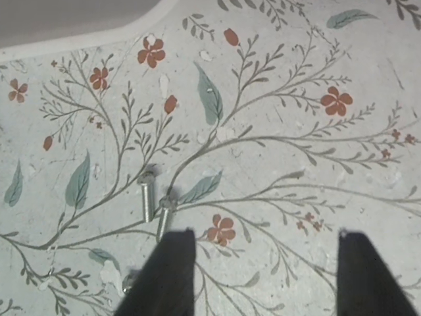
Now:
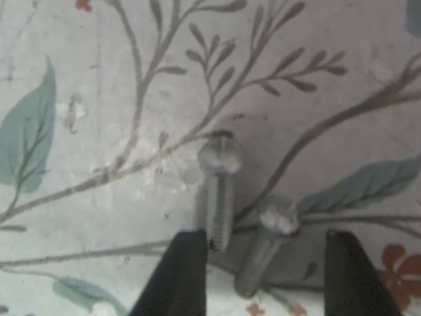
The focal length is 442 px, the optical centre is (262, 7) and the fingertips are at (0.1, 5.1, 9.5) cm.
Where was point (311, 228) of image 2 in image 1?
[185, 210]
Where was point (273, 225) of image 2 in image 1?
[168, 210]
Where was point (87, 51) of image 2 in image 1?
[100, 144]
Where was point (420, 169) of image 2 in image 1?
[220, 178]
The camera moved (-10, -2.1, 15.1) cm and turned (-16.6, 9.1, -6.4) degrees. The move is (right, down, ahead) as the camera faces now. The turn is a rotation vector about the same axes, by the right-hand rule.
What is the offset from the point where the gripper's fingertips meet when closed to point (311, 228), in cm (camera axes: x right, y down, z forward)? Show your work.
Same point in image 1: (185, 210)
Lens distortion: small
With the camera's turn undone = (185, 210) rotated by (16.6, -9.1, 6.4) degrees = (105, 62)
Shift in x = 105 − 311 = -206 px
Pixels from centre = 105 − 262 = -157 px
Depth = (focal length × move right − pixels from centre × move ahead) / shift = (442 × (-10) − (-157) × 15.1) / (-206) = (-4420 − (-2370.7)) / (-206) = -2049.3 / (-206) = 9.9 cm
Right of the camera ≈ 1.1 cm
Down from the camera ≈ 4.6 cm
From the fingertips = (right, down, depth) − fingertips = (1.1, 4.6, 9.9) − (0.1, 5.1, 9.5) = (1.0, -0.5, 0.4) cm
Is that point where the fingertips would close? maybe
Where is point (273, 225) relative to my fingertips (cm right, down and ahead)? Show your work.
Same point in image 1: (168, 210)
Lens distortion: small
With the camera's turn undone = (168, 210) rotated by (16.6, -9.1, 6.4) degrees = (87, 61)
Shift in x = 87 − 273 = -186 px
Pixels from centre = 87 − 262 = -175 px
Depth = (focal length × move right − pixels from centre × move ahead) / shift = (442 × (-10) − (-175) × 15.1) / (-186) = (-4420 − (-2642.5)) / (-186) = -1777.5 / (-186) = 9.6 cm
Right of the camera ≈ 0.2 cm
Down from the camera ≈ 4.4 cm
From the fingertips = (right, down, depth) − fingertips = (0.2, 4.4, 9.6) − (0.1, 5.1, 9.5) = (0.1, -0.7, 0.1) cm
Is that point where the fingertips would close? yes
